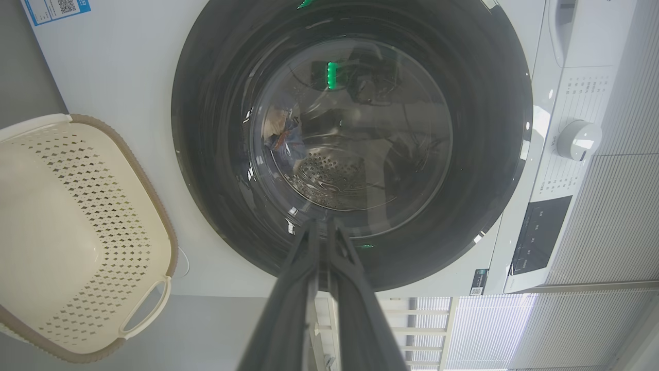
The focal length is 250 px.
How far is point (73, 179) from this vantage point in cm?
37.5

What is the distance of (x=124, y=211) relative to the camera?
0.411 metres

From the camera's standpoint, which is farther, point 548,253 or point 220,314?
point 220,314

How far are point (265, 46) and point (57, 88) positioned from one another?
34.8 cm

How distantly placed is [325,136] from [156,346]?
62.1 cm

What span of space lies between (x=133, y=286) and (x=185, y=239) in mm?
109

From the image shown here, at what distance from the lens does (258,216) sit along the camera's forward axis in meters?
0.408

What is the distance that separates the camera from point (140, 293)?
1.327ft

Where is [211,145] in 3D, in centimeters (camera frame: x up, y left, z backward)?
(7.3, 17.2, -35.7)

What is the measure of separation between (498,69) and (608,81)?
0.602 ft

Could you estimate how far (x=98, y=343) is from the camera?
1.075 feet

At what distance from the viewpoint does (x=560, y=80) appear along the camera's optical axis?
12.67 inches

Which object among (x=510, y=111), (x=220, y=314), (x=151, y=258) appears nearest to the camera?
(x=510, y=111)

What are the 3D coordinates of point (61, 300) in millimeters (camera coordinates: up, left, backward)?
(-167, 432, -374)

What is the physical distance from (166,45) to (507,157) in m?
0.482

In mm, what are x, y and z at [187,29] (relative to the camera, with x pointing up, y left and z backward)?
(219, 190, -321)

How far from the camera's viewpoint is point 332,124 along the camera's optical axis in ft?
1.237

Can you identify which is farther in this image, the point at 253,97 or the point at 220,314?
the point at 220,314

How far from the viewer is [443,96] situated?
0.341 m

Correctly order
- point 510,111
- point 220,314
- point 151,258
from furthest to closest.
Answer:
point 220,314, point 151,258, point 510,111

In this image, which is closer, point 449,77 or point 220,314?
point 449,77

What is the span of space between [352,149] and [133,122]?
1.115 ft

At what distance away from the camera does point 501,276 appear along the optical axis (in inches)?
18.01
